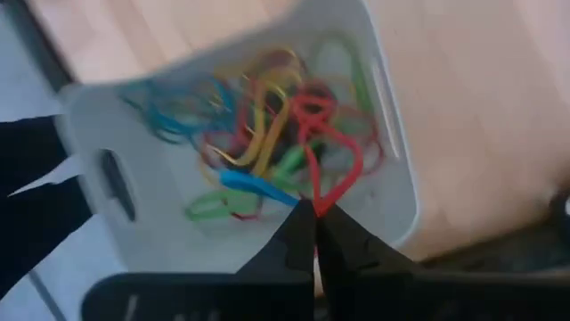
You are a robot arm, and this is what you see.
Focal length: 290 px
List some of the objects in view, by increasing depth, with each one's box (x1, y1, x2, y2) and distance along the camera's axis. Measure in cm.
- yellow rubber band: [251, 83, 289, 176], 19.1 cm
- green rubber band: [272, 139, 321, 178], 19.4 cm
- green rubber band: [307, 31, 374, 114], 21.0 cm
- yellow rubber band: [216, 46, 302, 80], 22.0 cm
- white plastic bin: [59, 0, 419, 272], 25.2 cm
- yellow rubber band: [199, 154, 221, 186], 25.6 cm
- green rubber band: [184, 189, 258, 221], 26.0 cm

